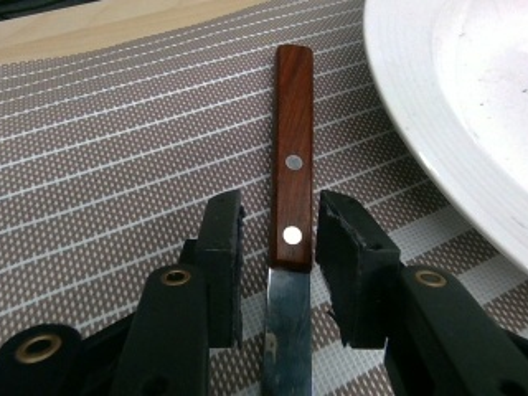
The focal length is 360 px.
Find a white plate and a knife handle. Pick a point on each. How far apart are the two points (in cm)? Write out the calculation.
White plate: pixel (485, 63), depth ≈ 15.7 cm
Knife handle: pixel (291, 202), depth ≈ 10.0 cm
Offset in the image plane ≈ 11.1 cm
Depth offset = 15.7 - 10.0 = 5.7 cm
Straight-line distance = √(offset in the image plane² + depth offset²) = √(11.1² + 5.7²) = 12.5 cm
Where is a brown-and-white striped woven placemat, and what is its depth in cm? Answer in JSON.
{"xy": [119, 131], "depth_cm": 13.7}
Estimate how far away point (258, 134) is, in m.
0.14
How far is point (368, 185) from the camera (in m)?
0.13
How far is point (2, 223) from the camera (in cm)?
11.7
